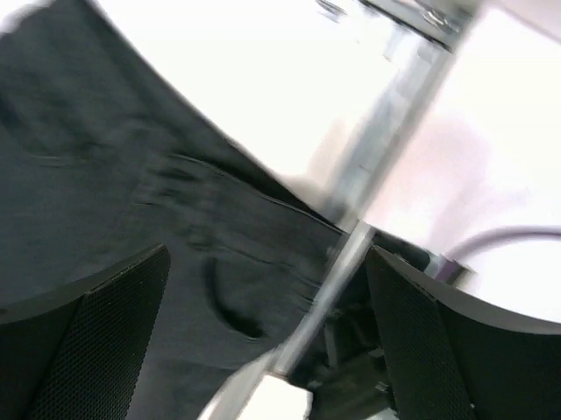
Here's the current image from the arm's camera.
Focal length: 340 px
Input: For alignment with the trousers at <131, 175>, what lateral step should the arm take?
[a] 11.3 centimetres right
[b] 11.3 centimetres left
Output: [b]
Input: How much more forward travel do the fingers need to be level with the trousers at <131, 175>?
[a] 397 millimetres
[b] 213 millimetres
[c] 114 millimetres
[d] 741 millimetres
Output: [c]
